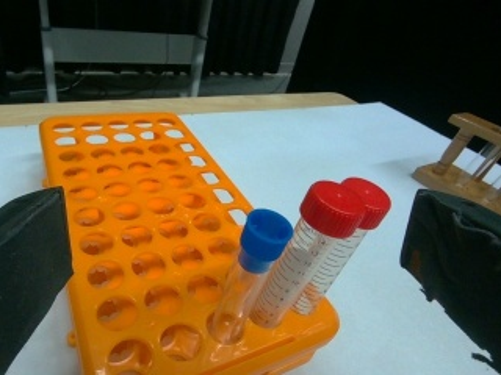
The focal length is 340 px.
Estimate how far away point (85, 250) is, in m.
0.187
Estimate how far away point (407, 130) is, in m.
0.544
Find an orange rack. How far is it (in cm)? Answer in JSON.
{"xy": [158, 207], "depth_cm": 22.4}
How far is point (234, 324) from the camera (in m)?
0.146
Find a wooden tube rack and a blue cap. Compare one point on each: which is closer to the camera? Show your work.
Wooden tube rack: pixel (439, 175), depth ≈ 40.2 cm
Blue cap: pixel (266, 235), depth ≈ 11.5 cm
Comparison: 11.5 < 40.2
Closer: blue cap
